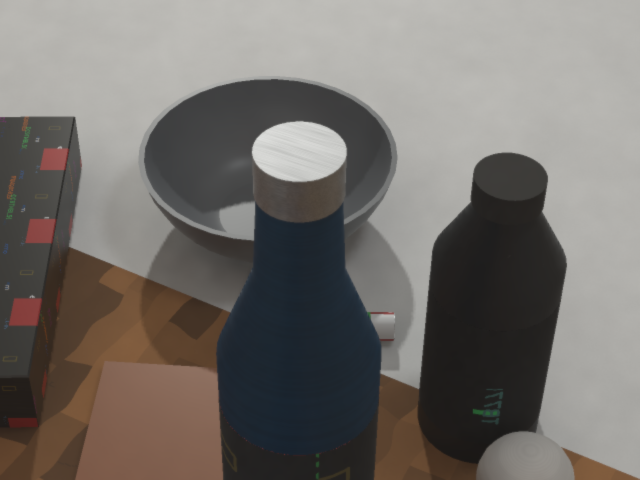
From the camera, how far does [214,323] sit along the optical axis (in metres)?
0.700

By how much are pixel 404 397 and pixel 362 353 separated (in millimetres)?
187

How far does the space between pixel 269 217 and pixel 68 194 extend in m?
0.320

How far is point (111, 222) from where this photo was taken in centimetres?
75.5

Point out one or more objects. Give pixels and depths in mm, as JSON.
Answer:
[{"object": "bottle", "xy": [491, 311], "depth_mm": 568}]

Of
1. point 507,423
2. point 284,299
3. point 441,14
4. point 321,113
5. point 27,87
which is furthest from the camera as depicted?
point 441,14

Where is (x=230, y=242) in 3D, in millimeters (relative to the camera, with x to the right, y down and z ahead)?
(-44, 1, 683)

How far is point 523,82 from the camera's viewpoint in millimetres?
853

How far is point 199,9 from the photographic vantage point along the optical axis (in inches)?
35.75

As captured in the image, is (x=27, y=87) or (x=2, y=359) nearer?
(x=2, y=359)

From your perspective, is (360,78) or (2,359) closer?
(2,359)

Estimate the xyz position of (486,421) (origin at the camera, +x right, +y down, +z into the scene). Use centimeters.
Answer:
(7.4, 8.1, 61.5)

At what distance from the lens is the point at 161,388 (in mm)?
660

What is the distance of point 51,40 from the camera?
88.0cm

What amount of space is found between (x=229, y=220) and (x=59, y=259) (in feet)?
0.317

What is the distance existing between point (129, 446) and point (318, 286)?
0.212m

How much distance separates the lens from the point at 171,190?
0.744 m

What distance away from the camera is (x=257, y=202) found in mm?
443
